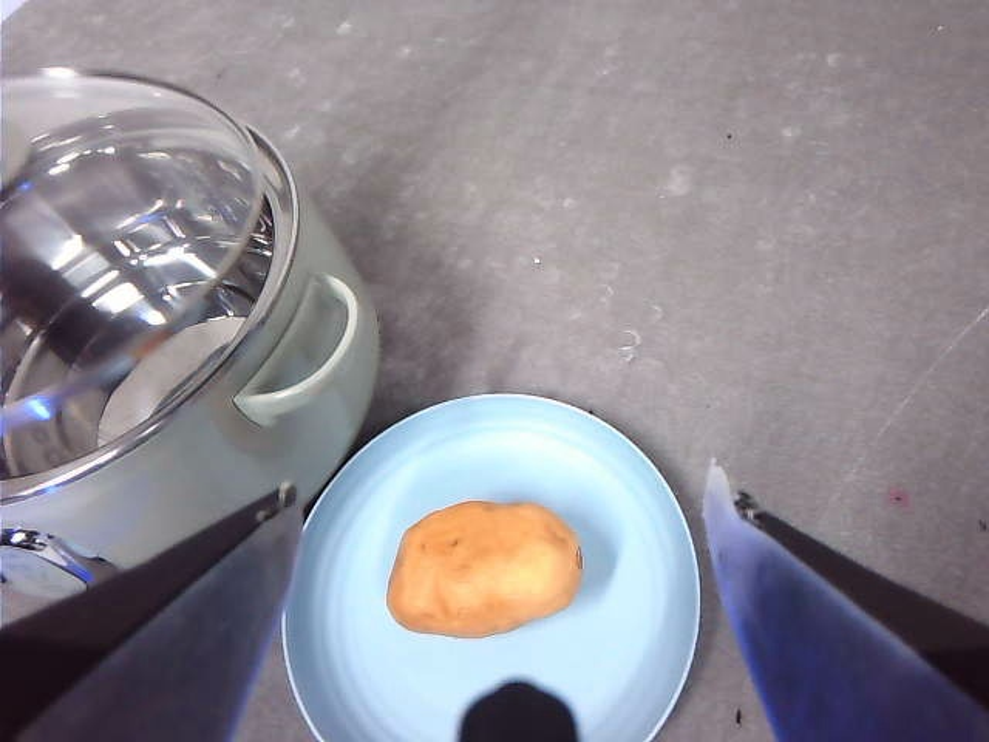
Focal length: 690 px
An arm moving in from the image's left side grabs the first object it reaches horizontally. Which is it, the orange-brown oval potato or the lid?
the lid
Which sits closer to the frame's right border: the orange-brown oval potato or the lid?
the orange-brown oval potato
